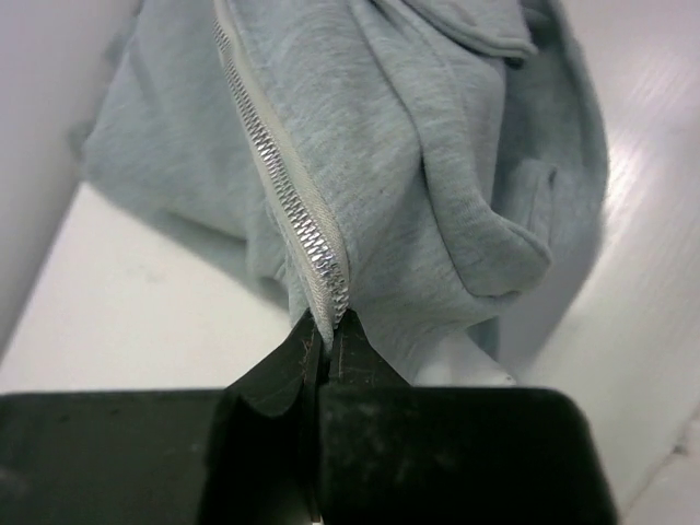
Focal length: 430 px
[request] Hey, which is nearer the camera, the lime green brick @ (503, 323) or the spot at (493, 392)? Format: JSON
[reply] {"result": null}
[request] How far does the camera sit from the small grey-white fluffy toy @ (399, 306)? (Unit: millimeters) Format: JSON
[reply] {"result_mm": null}
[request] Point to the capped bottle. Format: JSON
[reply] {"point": null}
[request] If I'm looking through this camera, how far away is the zipper @ (287, 176)? (Unit: millimeters) Format: JSON
[reply] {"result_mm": 136}
